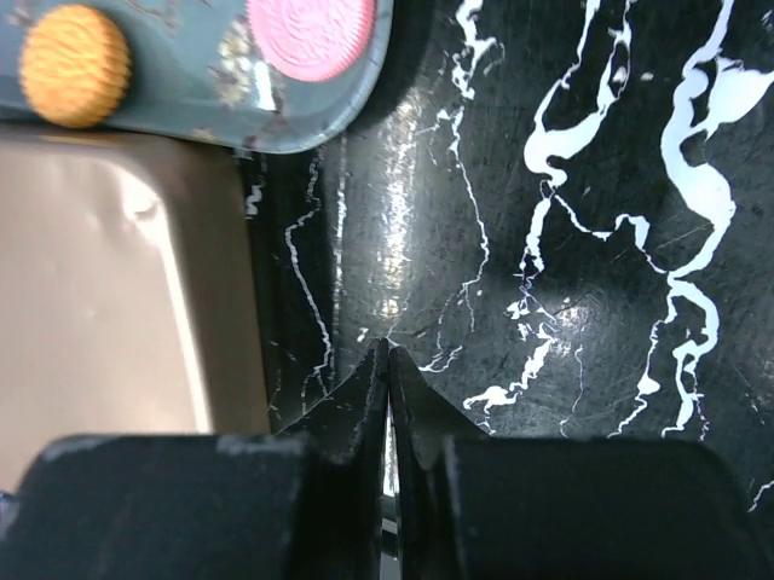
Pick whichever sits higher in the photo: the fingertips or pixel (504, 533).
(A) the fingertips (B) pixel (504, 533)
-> (A) the fingertips
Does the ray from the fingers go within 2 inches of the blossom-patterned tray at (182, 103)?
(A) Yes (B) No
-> (B) No
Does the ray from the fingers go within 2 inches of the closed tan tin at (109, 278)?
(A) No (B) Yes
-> (A) No
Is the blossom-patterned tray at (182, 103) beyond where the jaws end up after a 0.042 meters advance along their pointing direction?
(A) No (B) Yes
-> (B) Yes
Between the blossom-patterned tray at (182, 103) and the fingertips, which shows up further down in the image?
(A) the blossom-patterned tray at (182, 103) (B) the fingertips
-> (B) the fingertips
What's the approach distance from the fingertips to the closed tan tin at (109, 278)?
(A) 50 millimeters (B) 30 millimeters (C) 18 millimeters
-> (B) 30 millimeters
